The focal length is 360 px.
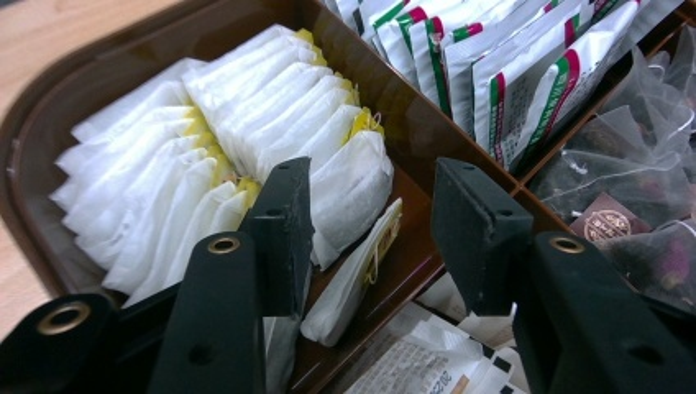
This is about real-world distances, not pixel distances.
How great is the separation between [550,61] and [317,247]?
124 mm

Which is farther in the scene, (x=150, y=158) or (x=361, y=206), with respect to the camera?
(x=361, y=206)

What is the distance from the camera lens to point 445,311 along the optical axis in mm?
128

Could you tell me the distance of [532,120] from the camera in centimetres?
13.4

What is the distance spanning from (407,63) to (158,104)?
0.327 ft

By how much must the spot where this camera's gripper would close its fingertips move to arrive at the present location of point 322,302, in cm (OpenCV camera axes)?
(-1.8, 3.3, 0.6)

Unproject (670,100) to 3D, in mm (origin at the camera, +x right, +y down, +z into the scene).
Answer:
(123, -37, 135)

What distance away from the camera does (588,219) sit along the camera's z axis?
0.13 meters

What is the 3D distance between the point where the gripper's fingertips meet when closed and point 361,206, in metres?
0.04

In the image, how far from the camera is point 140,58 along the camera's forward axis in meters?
0.13

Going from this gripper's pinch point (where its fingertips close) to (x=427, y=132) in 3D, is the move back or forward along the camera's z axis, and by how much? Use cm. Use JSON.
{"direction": "forward", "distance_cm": 3.1}

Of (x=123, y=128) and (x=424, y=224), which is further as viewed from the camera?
(x=424, y=224)

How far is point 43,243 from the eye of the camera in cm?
9.4

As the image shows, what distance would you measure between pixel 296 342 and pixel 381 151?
0.272 feet

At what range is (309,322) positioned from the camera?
4.56 inches

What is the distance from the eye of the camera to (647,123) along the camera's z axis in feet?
0.44

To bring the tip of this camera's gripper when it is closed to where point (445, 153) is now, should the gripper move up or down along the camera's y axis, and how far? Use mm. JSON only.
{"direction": "up", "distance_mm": 19}

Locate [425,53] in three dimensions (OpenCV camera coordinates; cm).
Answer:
(3.1, -5.8, 14.2)

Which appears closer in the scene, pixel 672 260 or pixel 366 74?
pixel 672 260

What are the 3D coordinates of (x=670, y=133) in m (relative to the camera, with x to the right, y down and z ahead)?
(0.120, -0.024, 0.132)

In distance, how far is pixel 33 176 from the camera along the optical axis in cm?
10.7

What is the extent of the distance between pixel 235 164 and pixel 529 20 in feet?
0.43

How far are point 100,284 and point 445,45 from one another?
14.2 centimetres

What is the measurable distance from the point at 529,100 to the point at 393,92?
0.06 metres

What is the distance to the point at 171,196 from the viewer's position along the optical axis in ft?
0.40
